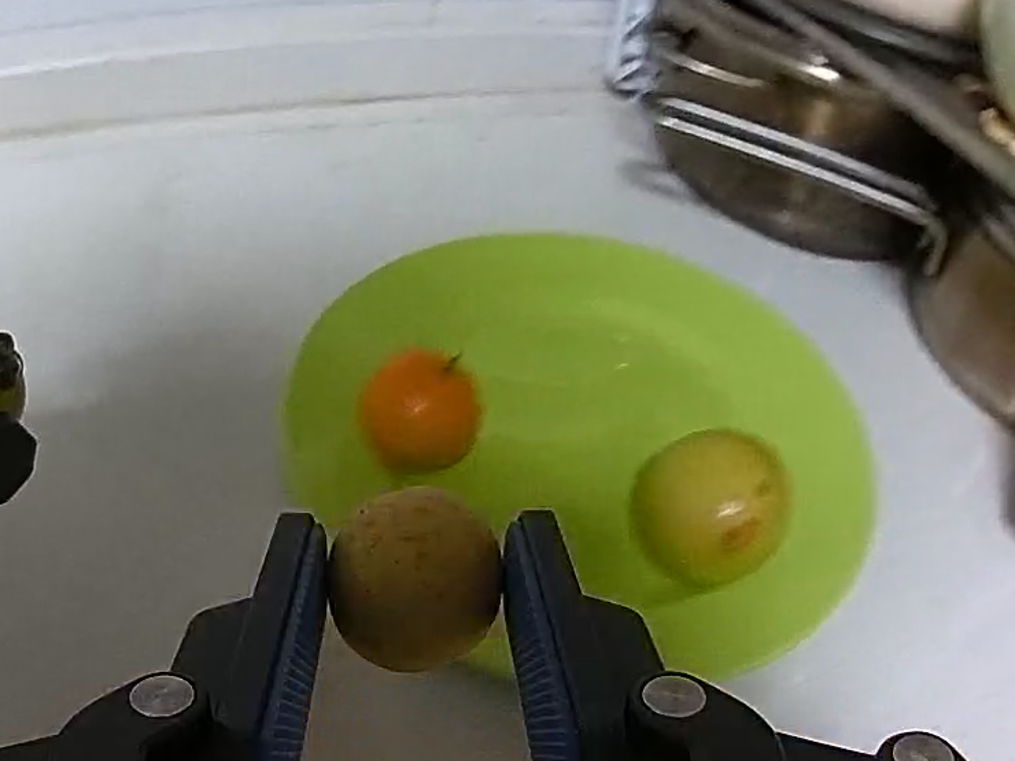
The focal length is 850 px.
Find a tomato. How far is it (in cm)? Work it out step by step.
Position in the image: (413, 407)
Edges: (390, 358), (451, 465)
Apparent size = √((451 − 390)² + (465 − 358)²) = 123 px
True size ≈ 4.1 cm
Distance from the camera = focal length × true size / apparent size = 850 × 4.1 / 123 = 28.3 cm
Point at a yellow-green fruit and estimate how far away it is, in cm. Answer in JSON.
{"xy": [413, 580], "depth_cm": 11.1}
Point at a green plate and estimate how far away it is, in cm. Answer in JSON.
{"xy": [604, 351], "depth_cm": 34.5}
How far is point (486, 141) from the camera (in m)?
0.489
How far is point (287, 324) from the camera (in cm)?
35.2
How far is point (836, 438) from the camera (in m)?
0.295
